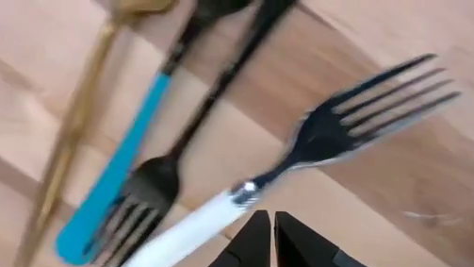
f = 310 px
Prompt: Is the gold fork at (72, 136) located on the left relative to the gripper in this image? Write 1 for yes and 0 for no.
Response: 1

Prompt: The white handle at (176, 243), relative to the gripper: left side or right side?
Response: left

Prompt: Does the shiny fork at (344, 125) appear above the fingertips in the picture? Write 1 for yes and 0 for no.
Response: 1

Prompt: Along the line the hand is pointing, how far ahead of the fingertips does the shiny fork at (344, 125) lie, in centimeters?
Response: 2.5

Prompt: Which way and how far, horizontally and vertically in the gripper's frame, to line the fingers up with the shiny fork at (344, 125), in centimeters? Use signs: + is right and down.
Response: (2.9, -2.9)

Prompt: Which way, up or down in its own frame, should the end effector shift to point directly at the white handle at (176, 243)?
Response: down

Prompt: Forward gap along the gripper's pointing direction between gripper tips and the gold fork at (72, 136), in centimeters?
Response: 4.4

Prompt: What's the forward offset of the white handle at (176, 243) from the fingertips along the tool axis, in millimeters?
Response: 34

